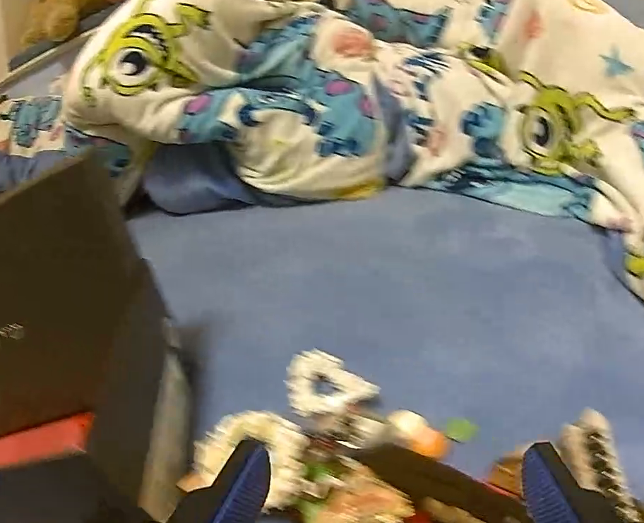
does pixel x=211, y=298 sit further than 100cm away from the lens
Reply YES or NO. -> NO
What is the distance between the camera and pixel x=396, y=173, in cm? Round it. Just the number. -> 68
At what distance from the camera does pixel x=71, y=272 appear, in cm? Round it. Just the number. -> 30
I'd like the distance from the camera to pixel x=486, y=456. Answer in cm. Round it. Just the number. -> 26
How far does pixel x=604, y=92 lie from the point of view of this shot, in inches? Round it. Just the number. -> 20
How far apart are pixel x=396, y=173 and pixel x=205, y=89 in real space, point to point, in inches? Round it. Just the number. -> 13
